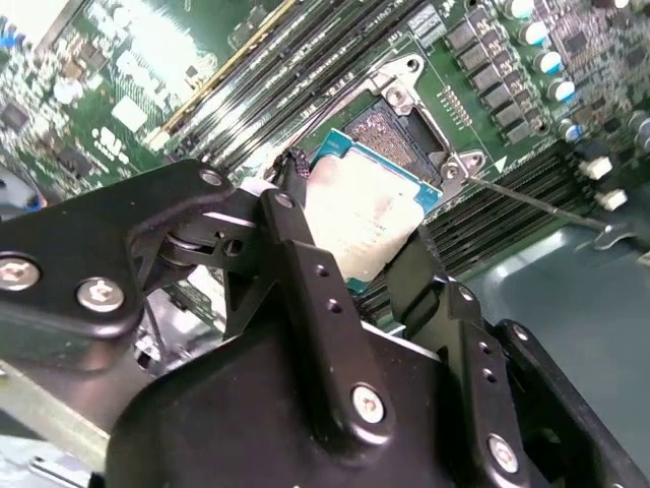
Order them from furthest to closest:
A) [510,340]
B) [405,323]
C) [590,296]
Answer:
[590,296]
[405,323]
[510,340]

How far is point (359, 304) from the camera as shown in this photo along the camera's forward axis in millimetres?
244

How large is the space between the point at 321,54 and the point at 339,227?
0.080 meters

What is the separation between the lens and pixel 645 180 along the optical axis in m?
0.200

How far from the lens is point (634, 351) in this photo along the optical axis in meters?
0.155

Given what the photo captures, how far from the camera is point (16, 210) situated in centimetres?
20.6

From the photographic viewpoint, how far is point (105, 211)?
0.079m

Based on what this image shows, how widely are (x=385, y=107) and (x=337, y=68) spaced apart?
0.027m

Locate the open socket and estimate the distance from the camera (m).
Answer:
[398, 126], 0.187 m

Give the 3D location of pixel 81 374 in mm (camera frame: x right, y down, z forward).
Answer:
(-37, 21, 61)

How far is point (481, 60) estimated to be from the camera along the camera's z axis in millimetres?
167

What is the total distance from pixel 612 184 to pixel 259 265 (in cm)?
17.3

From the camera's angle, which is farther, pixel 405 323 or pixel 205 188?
pixel 405 323

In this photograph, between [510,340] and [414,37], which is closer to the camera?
[510,340]

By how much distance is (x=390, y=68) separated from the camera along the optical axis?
0.176 metres

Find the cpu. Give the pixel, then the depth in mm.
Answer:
(368, 216), 146 mm

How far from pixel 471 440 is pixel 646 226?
0.176 meters

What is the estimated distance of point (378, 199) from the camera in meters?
0.144

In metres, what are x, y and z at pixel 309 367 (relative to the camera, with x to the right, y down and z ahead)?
(-0.003, 0.022, 0.070)
